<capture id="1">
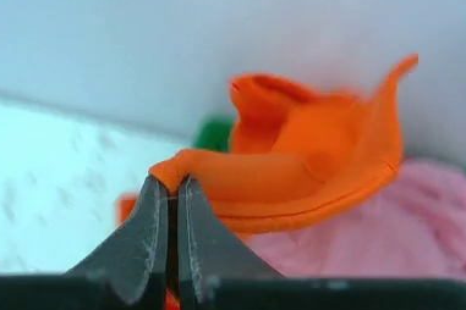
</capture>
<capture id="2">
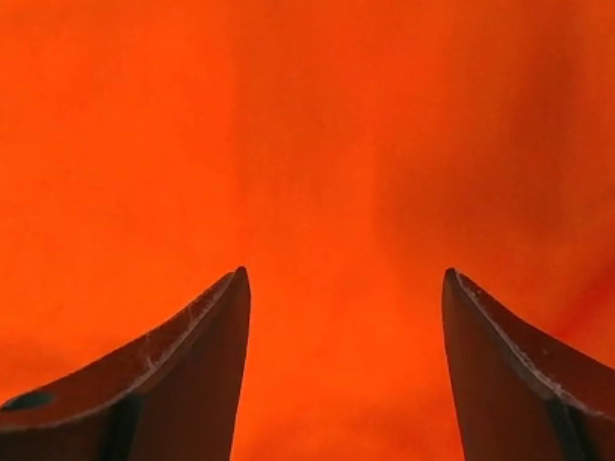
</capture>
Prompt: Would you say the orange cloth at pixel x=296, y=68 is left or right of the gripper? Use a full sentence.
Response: From the hand's current position, the orange cloth at pixel x=296, y=68 is to the left.

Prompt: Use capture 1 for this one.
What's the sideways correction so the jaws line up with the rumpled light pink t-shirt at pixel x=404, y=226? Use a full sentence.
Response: I need to move sideways to line up with the rumpled light pink t-shirt at pixel x=404, y=226, and the move is 0.240 meters right.

